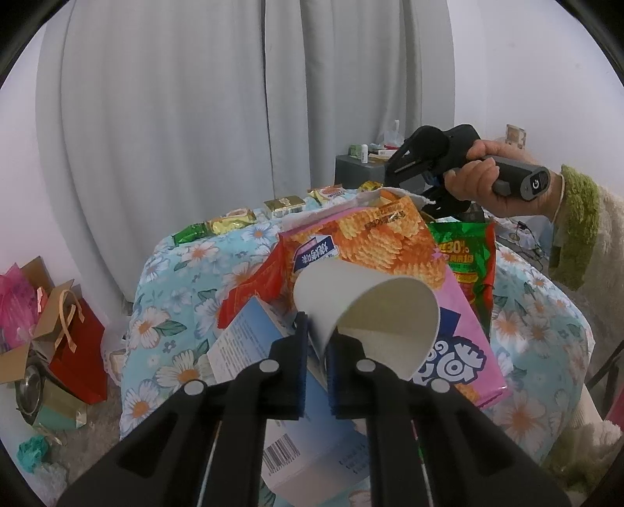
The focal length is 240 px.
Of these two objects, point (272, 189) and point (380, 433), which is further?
point (272, 189)

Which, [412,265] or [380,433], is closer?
[380,433]

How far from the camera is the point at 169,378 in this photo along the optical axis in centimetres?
18.2

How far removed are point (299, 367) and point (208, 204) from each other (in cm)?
107.4

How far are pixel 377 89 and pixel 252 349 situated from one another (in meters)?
1.638

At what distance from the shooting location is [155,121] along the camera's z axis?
0.702 m

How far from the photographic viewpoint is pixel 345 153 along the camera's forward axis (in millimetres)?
1356

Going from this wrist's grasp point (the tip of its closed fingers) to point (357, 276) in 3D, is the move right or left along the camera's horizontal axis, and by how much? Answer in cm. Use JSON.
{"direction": "right", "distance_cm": 2.4}

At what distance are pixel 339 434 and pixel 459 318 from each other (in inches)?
4.61

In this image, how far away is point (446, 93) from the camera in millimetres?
1072

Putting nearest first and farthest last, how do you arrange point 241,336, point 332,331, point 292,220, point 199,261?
1. point 332,331
2. point 241,336
3. point 292,220
4. point 199,261

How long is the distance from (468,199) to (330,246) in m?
0.165

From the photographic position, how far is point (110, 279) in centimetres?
87.7

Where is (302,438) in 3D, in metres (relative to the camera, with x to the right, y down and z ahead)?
(-0.005, 0.096, 0.106)

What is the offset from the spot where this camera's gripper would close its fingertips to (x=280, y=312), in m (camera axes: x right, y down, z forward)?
(-0.025, 0.008, 0.070)

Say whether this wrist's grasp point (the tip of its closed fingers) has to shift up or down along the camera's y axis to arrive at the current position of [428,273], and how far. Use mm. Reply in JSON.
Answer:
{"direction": "up", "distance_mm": 26}

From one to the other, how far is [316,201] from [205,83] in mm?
774

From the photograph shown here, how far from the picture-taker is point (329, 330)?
10.1 centimetres

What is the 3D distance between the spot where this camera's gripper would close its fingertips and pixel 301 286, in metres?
0.031

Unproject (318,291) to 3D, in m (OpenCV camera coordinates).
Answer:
(0.004, 0.016, 0.132)

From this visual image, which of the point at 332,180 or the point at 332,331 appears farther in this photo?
the point at 332,180

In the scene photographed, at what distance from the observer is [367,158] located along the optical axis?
3.920 feet

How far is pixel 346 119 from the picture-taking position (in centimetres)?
122.6

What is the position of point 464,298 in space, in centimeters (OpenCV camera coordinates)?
(11.8, 2.8, 15.8)

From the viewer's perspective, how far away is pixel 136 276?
3.150 feet

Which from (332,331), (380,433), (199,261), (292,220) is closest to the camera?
(380,433)

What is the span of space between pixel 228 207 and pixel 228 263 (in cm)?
81.2
